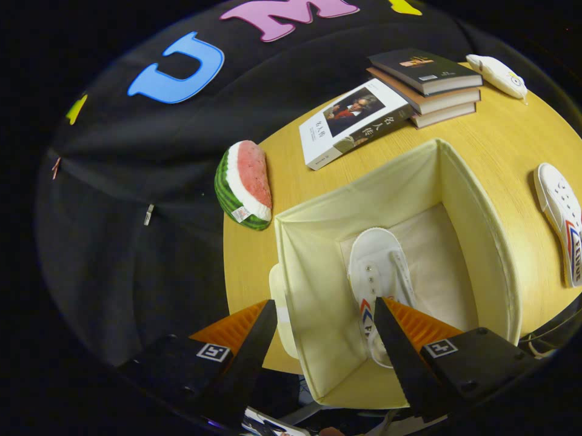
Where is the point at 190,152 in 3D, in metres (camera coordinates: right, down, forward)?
(-0.398, -0.286, 0.663)

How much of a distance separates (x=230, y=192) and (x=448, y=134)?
0.502 meters

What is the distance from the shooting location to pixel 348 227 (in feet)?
0.972

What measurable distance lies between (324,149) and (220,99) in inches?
17.48

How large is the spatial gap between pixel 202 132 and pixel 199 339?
73.1 cm

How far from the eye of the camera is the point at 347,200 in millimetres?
226

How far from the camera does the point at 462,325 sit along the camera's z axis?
0.161m

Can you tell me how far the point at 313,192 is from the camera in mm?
436

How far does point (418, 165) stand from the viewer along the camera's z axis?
16.8cm

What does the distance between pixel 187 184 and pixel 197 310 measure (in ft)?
1.931

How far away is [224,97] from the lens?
1.680 ft

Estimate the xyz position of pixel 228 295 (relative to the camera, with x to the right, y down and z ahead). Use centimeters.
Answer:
(-22.1, 29.0, 60.0)

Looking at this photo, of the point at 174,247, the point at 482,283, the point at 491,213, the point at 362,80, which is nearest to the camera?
the point at 491,213

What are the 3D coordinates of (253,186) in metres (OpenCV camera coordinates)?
(-0.091, -0.085, 0.468)

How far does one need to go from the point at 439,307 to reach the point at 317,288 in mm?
189

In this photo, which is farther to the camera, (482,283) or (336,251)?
(336,251)

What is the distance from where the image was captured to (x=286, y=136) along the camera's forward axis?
0.567 m

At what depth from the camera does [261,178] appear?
1.596 ft

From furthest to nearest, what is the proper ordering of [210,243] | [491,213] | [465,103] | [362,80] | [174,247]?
[210,243]
[174,247]
[362,80]
[465,103]
[491,213]

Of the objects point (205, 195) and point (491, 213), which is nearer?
point (491, 213)

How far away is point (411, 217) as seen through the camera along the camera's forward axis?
268mm

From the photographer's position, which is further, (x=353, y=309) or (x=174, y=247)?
(x=174, y=247)

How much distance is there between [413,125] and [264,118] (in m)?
0.498
